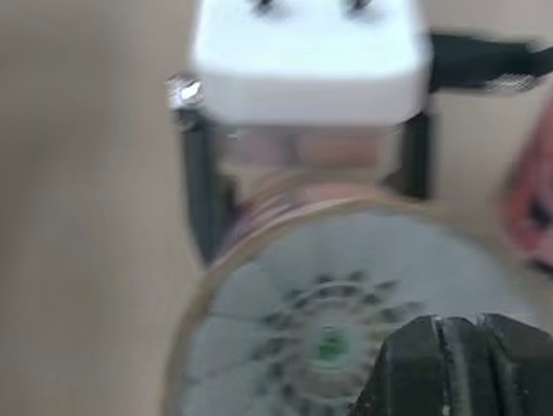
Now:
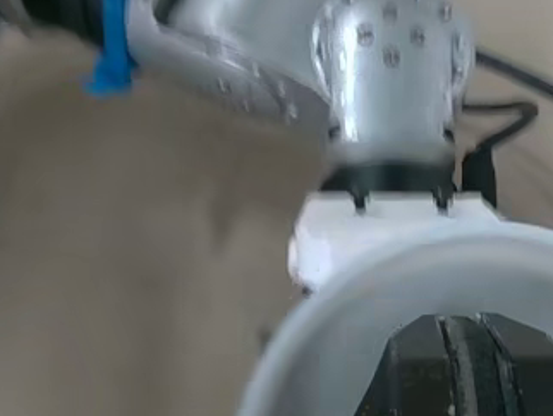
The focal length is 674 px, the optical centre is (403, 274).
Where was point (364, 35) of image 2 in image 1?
moved
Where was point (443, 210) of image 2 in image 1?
moved
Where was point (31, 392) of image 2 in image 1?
out of view
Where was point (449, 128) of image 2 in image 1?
moved
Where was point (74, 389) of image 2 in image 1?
out of view
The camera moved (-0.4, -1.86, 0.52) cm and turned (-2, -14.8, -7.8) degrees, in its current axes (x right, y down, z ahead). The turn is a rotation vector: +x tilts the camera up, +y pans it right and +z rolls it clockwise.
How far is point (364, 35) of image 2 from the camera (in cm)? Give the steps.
Same point in image 1: it moved, so can't triangulate
Estimated depth ≈ 21.4 cm
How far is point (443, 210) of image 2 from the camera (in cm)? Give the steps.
Same point in image 1: it moved, so can't triangulate
Estimated depth ≈ 19.7 cm
